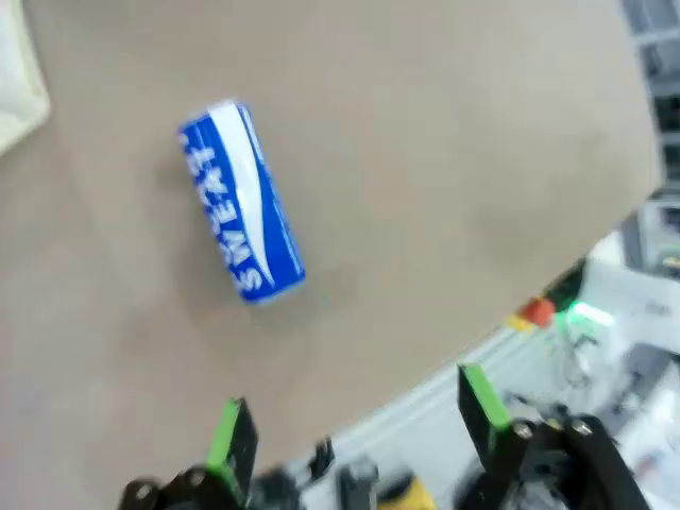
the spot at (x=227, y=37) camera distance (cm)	25.2
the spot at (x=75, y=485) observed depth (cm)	24.6
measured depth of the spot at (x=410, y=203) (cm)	33.3
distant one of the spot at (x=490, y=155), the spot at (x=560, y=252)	spot at (x=560, y=252)
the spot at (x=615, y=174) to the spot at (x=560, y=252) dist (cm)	19.8
